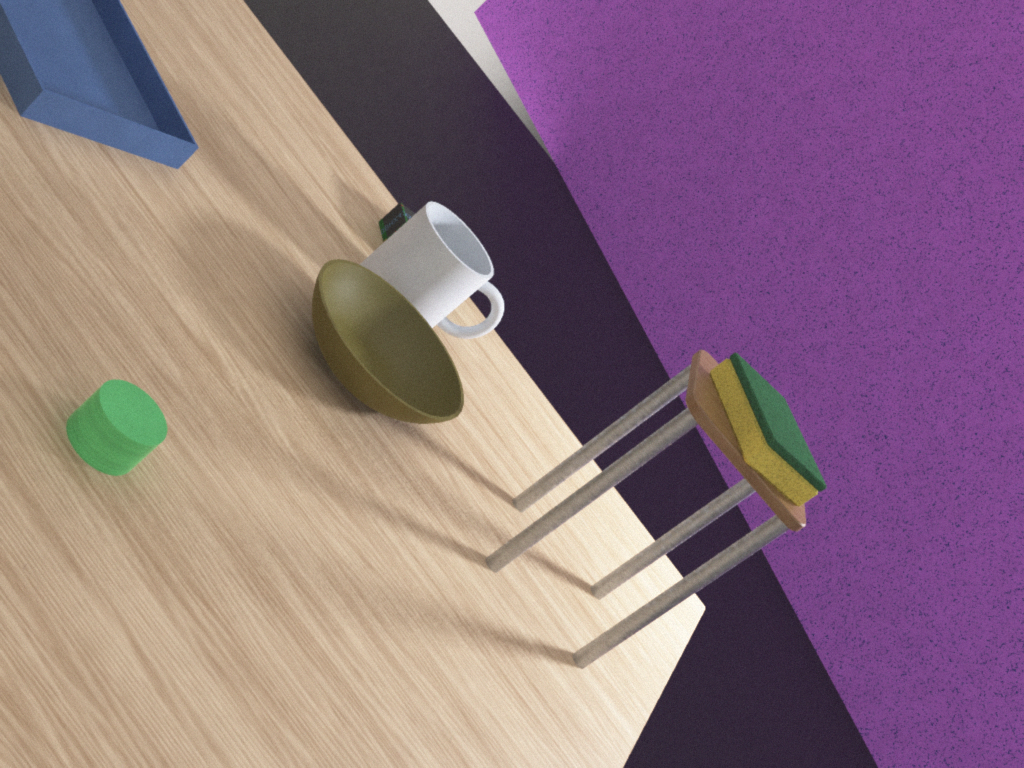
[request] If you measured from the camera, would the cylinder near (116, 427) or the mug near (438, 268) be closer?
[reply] The cylinder
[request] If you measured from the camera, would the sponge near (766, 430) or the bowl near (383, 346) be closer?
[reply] The sponge
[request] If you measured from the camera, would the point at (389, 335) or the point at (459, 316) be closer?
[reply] The point at (389, 335)
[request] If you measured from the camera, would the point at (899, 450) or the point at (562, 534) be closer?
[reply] The point at (562, 534)
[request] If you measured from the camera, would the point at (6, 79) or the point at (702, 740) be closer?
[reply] The point at (6, 79)
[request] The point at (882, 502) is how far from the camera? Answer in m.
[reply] Approx. 4.020 m
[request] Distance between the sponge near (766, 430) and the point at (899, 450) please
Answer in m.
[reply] Approx. 3.465 m
